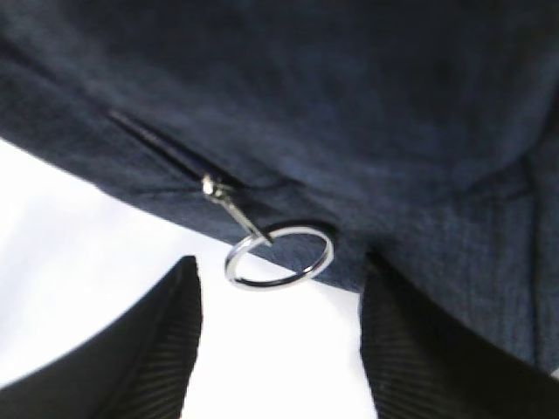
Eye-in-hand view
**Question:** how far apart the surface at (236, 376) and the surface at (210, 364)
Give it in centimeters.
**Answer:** 1.6 centimeters.

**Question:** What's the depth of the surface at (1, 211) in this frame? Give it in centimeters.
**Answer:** 31.8 centimeters.

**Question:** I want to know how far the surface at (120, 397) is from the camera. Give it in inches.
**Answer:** 2.4 inches.

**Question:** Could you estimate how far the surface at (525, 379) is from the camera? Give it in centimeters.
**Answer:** 6.5 centimeters.

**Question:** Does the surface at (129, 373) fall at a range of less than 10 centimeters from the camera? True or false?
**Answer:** True.

